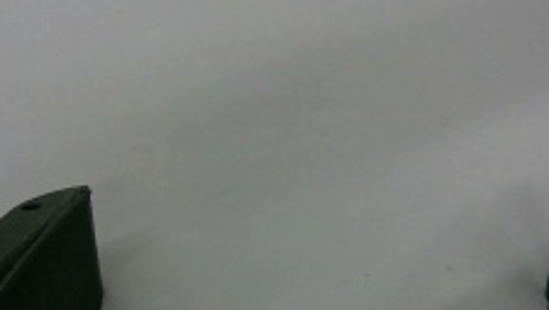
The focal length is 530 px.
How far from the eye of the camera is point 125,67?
131mm

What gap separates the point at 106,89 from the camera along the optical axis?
0.420 ft

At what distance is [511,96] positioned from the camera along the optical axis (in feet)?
0.421

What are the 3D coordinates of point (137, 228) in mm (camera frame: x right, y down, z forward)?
(-29, 15, 111)

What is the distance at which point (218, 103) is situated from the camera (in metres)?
0.126

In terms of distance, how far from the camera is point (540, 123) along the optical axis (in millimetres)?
125

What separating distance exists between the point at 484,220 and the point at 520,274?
0.013 meters

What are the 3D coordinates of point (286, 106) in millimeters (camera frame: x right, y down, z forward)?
(3, -11, 126)

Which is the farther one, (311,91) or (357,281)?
(311,91)

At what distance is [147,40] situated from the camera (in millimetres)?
136

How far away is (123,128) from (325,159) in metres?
0.047

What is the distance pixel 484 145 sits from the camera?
12.1cm

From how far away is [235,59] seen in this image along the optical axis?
0.133 metres

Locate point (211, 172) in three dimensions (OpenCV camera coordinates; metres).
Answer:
(-0.014, 0.004, 0.117)

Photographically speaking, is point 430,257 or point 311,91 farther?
point 311,91

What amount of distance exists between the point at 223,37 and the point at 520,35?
7.8 centimetres

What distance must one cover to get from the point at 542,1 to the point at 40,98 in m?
0.134

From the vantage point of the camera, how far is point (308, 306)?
10.3 centimetres

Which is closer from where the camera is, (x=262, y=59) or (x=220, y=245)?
(x=220, y=245)

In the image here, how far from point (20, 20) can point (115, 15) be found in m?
0.024

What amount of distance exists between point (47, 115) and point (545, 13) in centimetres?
13.0
